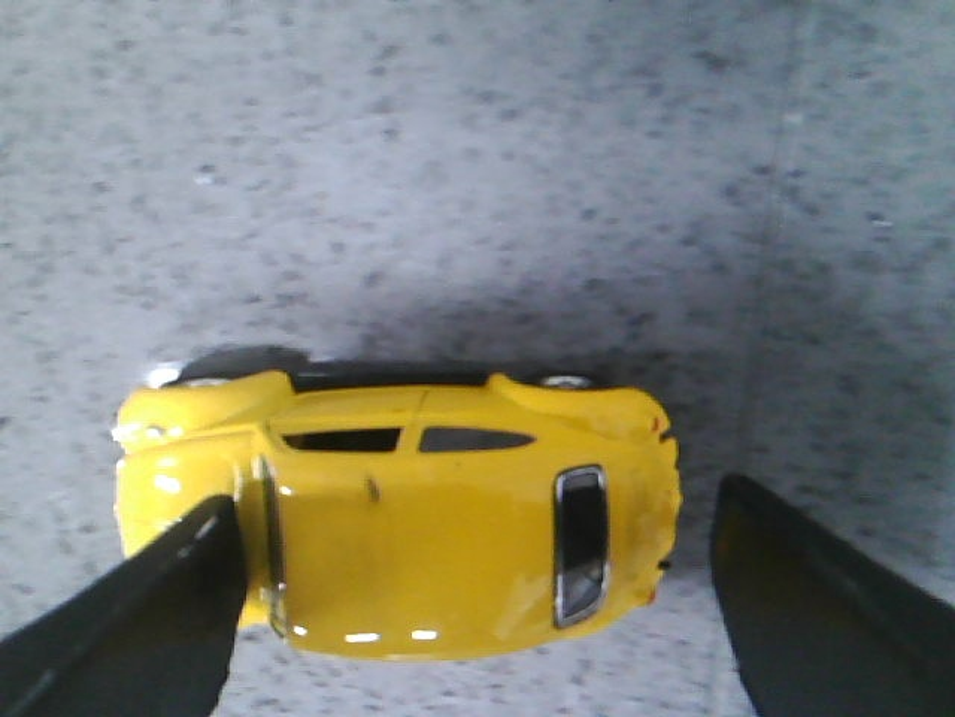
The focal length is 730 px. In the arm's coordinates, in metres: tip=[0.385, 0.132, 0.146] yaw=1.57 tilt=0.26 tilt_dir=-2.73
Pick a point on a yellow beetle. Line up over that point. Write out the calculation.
Yellow beetle: pixel (452, 514)
Where the gripper would land: (491, 543)
Error right in the picture ≈ -0.005 m
Error up in the picture ≈ 0.007 m
Picture right, in the arm's axes = (cos(yaw), sin(yaw)) = (cos(1.57), sin(1.57)) = (0.001, 1.000)
Picture up, in the arm's axes = (-sin(yaw), cos(yaw)) = (-1.000, 0.001)
Move = error right × picture right + error up × picture up = -0.005 × (0.001, 1.000) + 0.007 × (-1.000, 0.001) = (-0.007, -0.005) m
New position = tip + move = (0.385, 0.132) + (-0.007, -0.005) = (0.378, 0.127) m
Length of the move = √((-0.007)² + (-0.005)²) = 0.009 m
Already lined up (within 0.02 m)? 0.009 < 0.02, so yes
